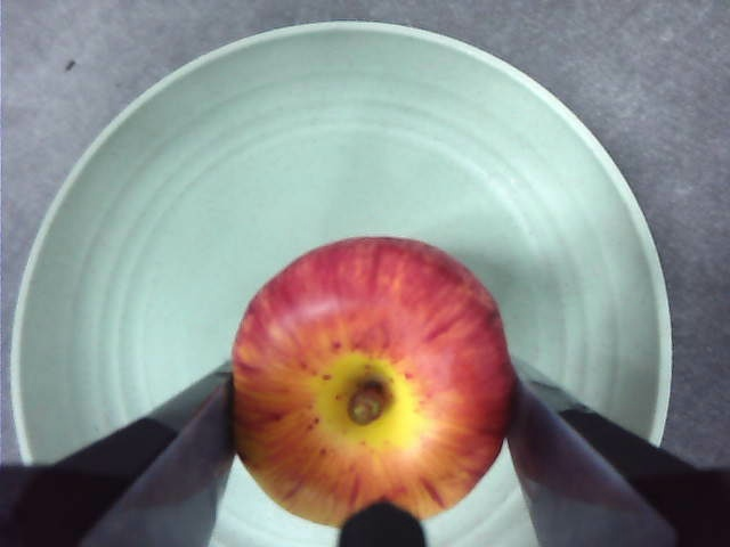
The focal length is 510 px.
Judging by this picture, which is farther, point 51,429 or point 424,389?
point 51,429

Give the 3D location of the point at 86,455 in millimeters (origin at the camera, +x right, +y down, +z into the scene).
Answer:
(-46, 30, 83)

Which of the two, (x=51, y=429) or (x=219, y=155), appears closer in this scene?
(x=51, y=429)

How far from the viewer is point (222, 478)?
0.366ft

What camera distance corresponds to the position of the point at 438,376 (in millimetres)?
103

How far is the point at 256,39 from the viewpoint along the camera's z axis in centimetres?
17.4

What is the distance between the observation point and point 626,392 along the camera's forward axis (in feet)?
0.48

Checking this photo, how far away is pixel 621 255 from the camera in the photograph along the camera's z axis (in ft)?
0.50

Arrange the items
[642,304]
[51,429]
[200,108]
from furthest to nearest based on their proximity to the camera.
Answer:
1. [200,108]
2. [51,429]
3. [642,304]

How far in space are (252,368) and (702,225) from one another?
0.15 m

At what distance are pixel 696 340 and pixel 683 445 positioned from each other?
1.28 inches

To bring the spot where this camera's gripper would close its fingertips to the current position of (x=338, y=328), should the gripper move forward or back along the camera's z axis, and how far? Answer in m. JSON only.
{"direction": "back", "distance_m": 0.030}

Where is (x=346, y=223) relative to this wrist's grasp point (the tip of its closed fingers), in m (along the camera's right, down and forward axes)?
(-0.010, -0.043, 0.049)

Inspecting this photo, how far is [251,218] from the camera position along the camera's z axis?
18.8 centimetres

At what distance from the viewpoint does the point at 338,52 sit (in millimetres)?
178

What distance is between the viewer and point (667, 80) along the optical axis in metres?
0.18

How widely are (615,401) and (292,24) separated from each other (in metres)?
0.18

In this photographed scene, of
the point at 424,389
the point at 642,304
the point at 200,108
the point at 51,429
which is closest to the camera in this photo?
the point at 424,389

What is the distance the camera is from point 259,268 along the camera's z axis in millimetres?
184

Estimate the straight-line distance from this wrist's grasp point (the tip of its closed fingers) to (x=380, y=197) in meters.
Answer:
0.07

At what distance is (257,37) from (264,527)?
0.16 m

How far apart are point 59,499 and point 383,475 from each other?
0.06 m

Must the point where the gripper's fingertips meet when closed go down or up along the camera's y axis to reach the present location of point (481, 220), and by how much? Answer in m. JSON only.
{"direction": "up", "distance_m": 0.043}

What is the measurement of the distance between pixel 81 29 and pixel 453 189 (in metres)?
0.17

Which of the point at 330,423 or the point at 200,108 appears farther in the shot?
the point at 200,108

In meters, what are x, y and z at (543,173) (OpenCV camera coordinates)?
(0.054, -0.031, 0.164)

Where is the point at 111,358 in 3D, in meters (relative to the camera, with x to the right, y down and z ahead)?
(-0.095, 0.031, 0.186)
